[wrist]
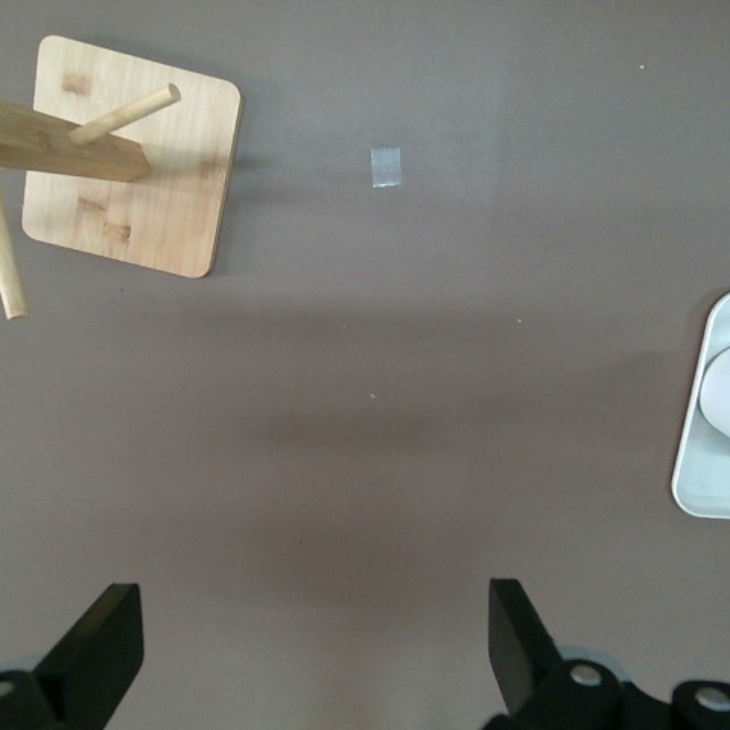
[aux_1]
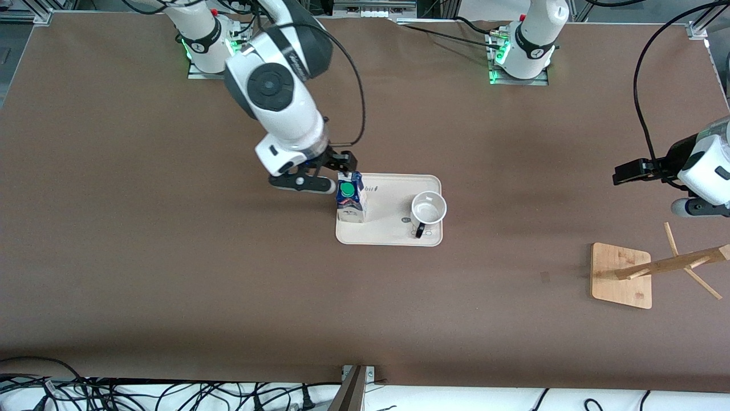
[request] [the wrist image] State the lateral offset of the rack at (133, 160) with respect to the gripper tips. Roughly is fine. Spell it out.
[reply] Sixteen centimetres left
